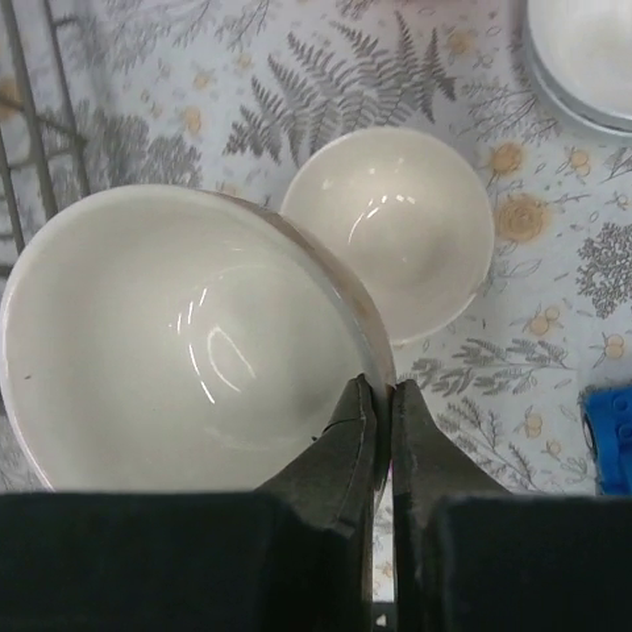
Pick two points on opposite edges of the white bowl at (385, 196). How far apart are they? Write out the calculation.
Real size ≈ 11.3 cm
Edge pixels: (334, 141), (470, 301)
Size in the image = √((470 − 334)² + (301 − 141)²) = 210 px
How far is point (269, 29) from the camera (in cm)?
37.7
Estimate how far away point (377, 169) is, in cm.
32.9
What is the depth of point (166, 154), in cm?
38.5
